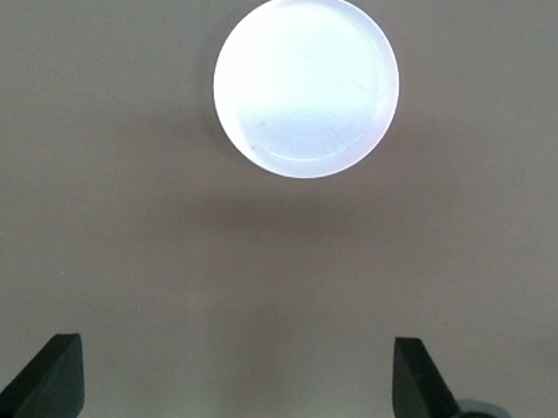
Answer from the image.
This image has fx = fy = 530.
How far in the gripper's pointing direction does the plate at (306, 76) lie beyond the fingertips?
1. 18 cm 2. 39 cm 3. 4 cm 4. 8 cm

2

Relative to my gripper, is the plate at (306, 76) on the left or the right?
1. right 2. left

1

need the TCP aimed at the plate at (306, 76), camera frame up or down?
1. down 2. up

2

